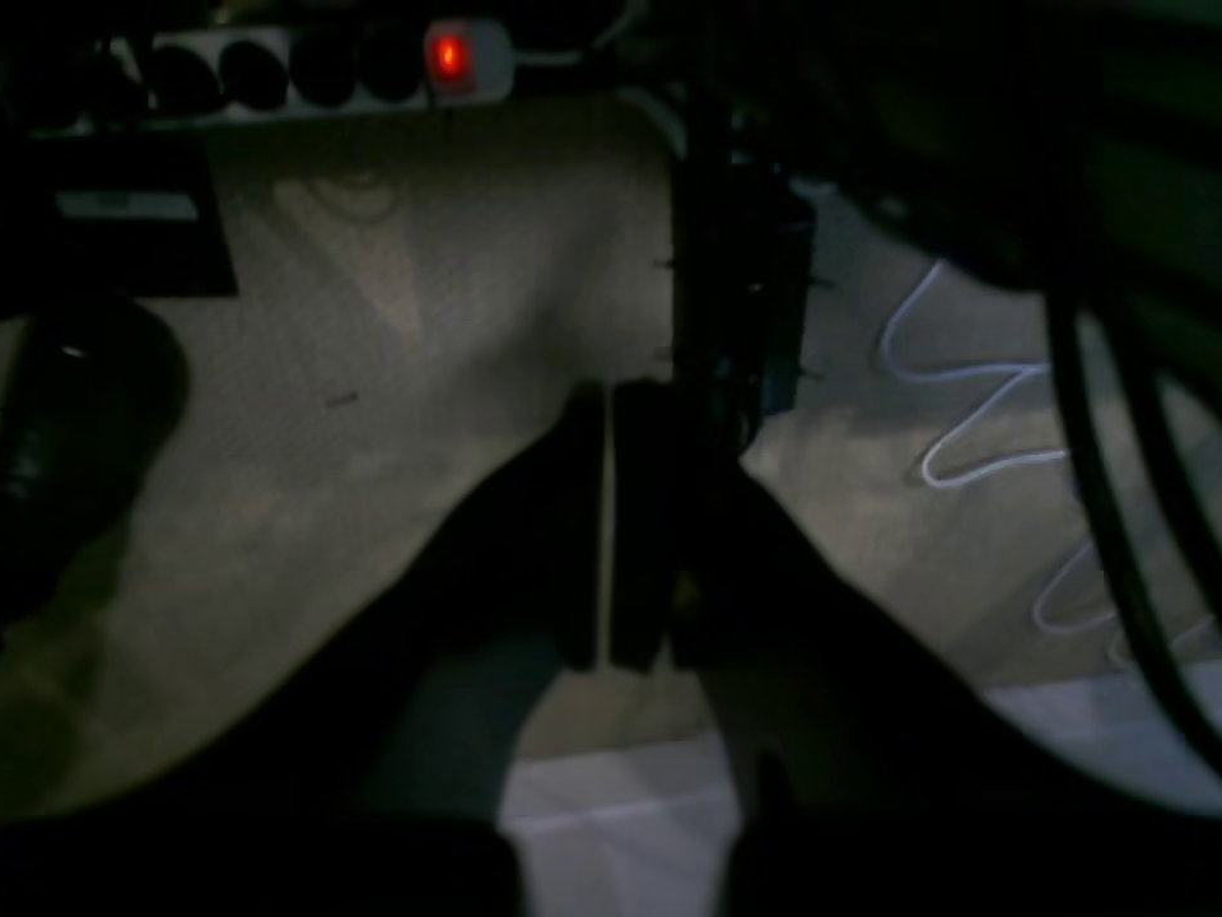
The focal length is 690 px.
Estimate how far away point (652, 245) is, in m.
0.640
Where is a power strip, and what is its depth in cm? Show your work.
Location: (308, 71)
Edges: (116, 86), (514, 53)
Size in pixels = √((514 − 116)² + (86 − 53)²) = 399 px
True size ≈ 25.9 cm
Depth = focal length × true size ÷ size in pixels = 690 × 25.9 ÷ 399 = 44.8 cm
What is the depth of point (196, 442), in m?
0.702
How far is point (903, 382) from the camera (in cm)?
82.9
